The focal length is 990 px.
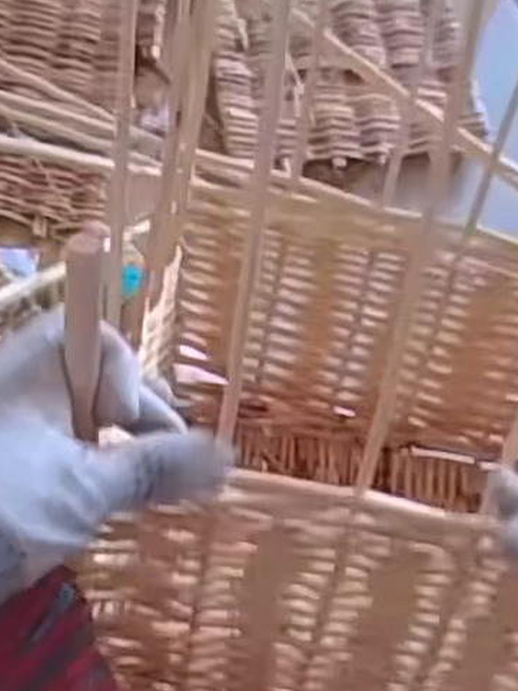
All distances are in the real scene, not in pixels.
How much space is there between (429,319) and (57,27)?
561mm

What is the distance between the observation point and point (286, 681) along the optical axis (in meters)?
0.471

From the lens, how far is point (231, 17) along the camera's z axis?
107.7 cm

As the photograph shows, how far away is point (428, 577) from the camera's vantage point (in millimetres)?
425

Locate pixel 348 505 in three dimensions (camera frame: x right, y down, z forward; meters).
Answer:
(0.036, 0.066, 0.404)

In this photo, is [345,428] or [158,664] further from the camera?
[345,428]

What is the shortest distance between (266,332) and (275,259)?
55 mm

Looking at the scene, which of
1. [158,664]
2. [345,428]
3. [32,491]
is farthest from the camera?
[345,428]

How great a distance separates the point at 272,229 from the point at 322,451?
6.35 inches

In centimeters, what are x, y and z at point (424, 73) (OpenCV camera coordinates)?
(16.1, -26.3, 107.6)

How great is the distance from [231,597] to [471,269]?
0.281 m

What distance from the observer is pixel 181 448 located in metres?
0.379

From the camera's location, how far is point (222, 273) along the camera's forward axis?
0.661 metres

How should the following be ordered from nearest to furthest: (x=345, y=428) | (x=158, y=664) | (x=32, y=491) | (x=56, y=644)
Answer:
(x=32, y=491), (x=56, y=644), (x=158, y=664), (x=345, y=428)

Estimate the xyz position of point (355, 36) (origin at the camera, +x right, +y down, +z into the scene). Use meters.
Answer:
(0.092, -0.299, 1.069)

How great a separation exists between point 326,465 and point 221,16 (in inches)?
22.04

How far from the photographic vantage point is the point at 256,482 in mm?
404

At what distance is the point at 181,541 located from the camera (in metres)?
0.428

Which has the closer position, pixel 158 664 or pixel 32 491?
pixel 32 491

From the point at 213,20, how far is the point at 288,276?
504 mm

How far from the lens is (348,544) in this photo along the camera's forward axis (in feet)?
1.389

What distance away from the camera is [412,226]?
629 millimetres
